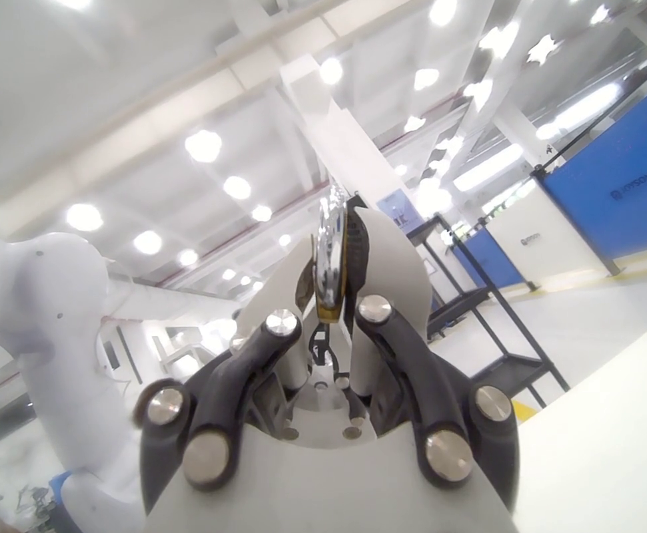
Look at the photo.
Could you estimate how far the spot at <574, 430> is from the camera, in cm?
43.7
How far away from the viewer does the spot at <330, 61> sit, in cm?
308.8
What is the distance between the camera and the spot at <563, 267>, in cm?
327.6
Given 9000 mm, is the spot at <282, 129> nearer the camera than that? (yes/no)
Yes
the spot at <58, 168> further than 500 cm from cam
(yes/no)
No
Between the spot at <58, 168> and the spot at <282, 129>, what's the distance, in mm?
2204
